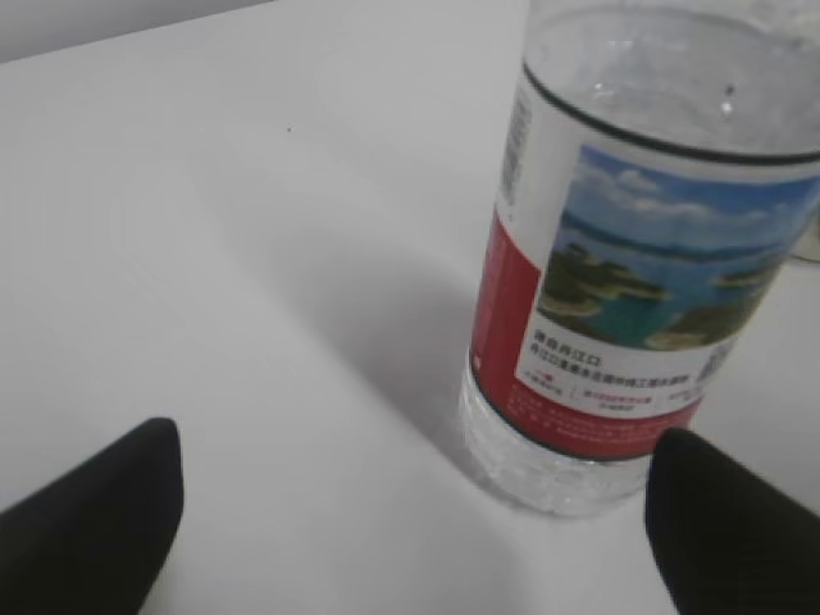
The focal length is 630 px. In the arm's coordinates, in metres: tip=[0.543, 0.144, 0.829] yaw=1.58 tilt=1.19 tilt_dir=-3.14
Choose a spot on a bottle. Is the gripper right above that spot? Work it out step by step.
Bottle: pixel (659, 192)
Spot straight below the gripper: (418, 607)
Error right in the image ~ 0.040 m
Error up in the image ~ 0.027 m
Image right, in the arm's axes = (cos(yaw), sin(yaw)) = (cos(1.58), sin(1.58)) = (-0.009, 1.000)
Image up, in the arm's axes = (-sin(yaw), cos(yaw)) = (-1.000, -0.009)
Move = error right * image right + error up * image up = 0.040 * (-0.009, 1.000) + 0.027 * (-1.000, -0.009) = (-0.027, 0.040) m
New position = tip + move = (0.543, 0.144) + (-0.027, 0.040) = (0.516, 0.184) m
Distance to move = sqrt((-0.027)**2 + 0.040**2) = 0.048 m
Lined up (within 0.02 m)? 0.048 >= 0.02, so no
